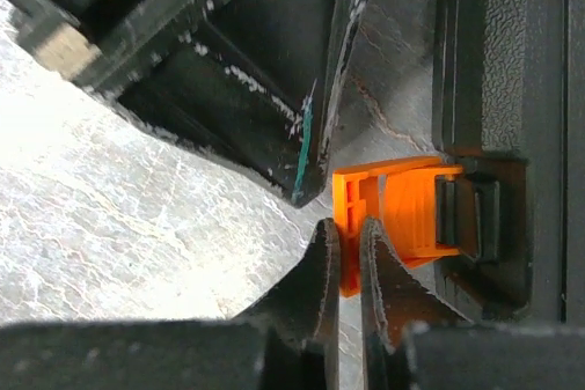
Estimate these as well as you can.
Q1. Does reaching the orange latch mean moving the hand left or right?
A1. right

Q2. how far is the orange latch in front of gripper along the direction its pointing
Answer in centimeters.
A2. 1.9 centimetres

